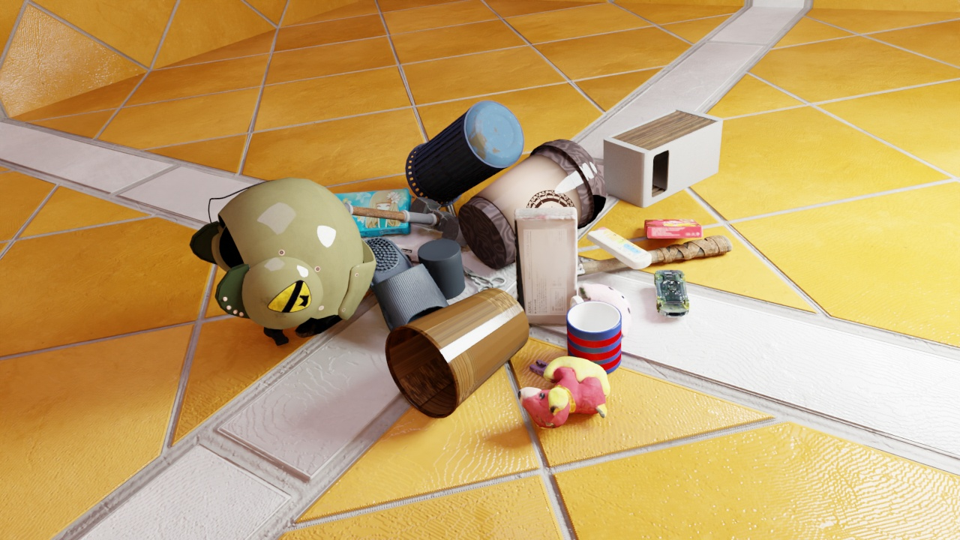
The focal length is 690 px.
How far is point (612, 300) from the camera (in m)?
1.004
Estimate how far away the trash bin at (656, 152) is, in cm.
139.9
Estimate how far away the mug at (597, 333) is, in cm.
97.1
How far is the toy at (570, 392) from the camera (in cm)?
88.3
